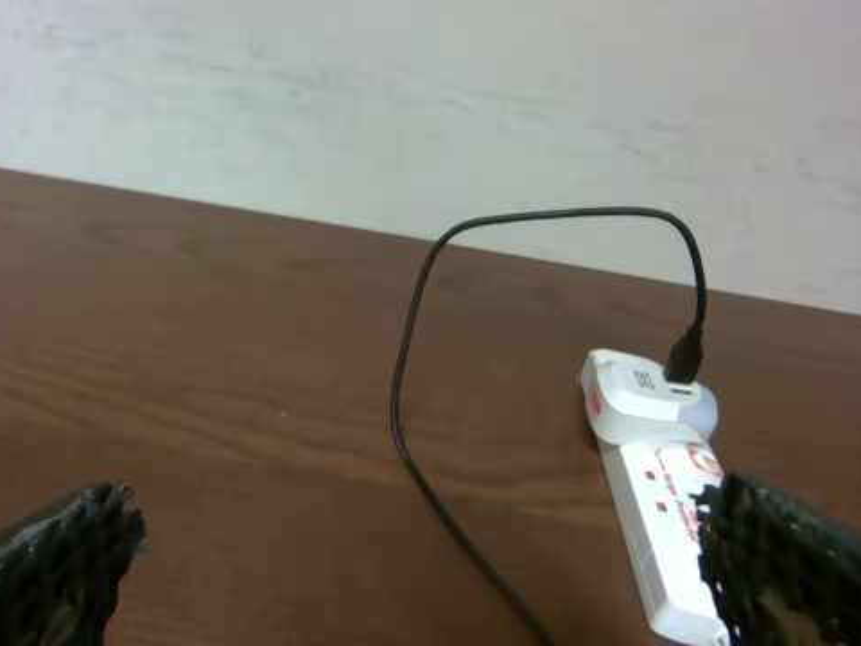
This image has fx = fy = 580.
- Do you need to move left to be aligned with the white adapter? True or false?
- false
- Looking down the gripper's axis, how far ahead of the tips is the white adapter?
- 205 mm
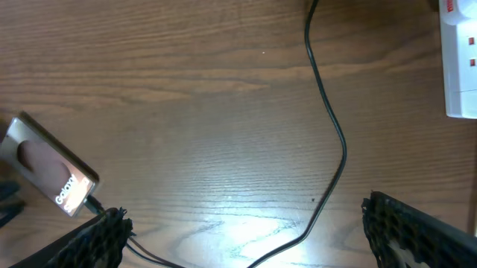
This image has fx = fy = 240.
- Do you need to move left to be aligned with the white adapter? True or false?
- false
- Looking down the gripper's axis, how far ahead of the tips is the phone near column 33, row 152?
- 243 mm
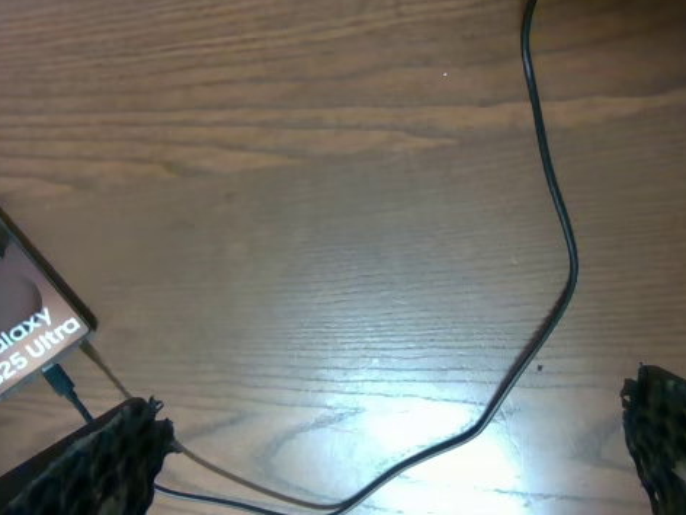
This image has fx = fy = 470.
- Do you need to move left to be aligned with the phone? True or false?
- true
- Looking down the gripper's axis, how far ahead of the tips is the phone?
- 237 mm
